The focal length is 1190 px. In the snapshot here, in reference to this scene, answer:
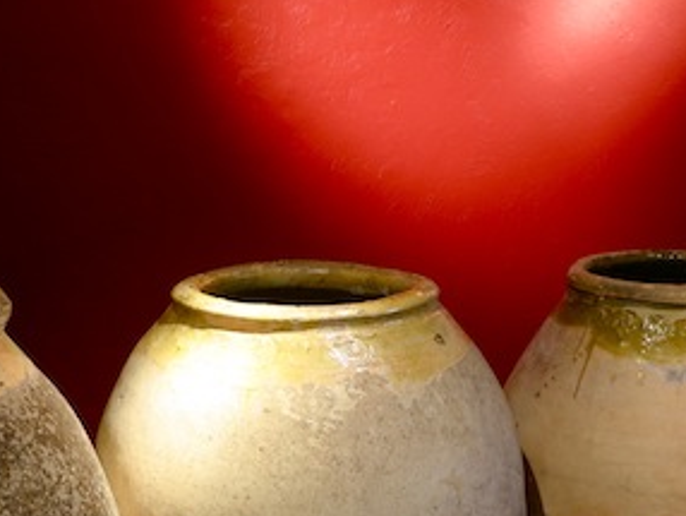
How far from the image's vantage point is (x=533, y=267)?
368 centimetres

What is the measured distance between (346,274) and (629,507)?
84cm

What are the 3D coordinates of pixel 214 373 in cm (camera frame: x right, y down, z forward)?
(-25, 22, 230)

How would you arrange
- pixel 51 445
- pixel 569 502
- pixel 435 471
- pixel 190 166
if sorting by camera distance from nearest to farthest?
1. pixel 51 445
2. pixel 435 471
3. pixel 569 502
4. pixel 190 166

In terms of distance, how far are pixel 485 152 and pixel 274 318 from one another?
1.45 metres

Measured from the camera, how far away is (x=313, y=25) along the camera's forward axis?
130 inches

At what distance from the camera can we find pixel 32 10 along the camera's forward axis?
3088 millimetres

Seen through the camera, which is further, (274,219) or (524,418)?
(274,219)

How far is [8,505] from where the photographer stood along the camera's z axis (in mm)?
1782

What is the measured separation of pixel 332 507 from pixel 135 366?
1.85 feet

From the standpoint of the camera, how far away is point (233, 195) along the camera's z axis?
10.9 ft

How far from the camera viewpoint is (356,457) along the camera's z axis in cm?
220

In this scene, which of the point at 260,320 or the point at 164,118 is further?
the point at 164,118

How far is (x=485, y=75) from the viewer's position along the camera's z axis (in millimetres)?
3508

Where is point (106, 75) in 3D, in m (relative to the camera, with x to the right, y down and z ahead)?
(-0.61, -0.47, 3.16)

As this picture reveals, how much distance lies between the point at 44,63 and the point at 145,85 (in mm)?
258

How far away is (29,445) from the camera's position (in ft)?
6.11

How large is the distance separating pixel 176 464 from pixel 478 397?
24.4 inches

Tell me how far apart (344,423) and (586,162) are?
1.74m

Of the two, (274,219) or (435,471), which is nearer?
(435,471)

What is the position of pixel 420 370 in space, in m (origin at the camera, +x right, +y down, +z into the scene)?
(0.15, 0.22, 2.32)

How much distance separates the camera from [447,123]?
3.50 m

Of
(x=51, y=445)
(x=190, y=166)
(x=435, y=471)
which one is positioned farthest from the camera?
(x=190, y=166)
